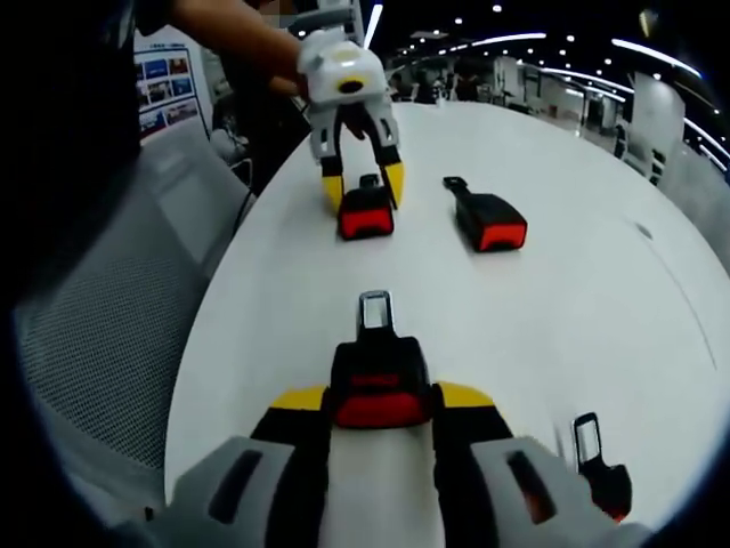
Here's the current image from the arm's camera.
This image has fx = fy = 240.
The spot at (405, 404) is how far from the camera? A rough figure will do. about 10 cm
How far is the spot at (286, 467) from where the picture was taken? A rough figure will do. about 5 cm
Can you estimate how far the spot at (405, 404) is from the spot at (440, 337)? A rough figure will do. about 6 cm
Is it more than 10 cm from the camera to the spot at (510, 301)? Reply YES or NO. YES
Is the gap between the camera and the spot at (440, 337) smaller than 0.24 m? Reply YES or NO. YES
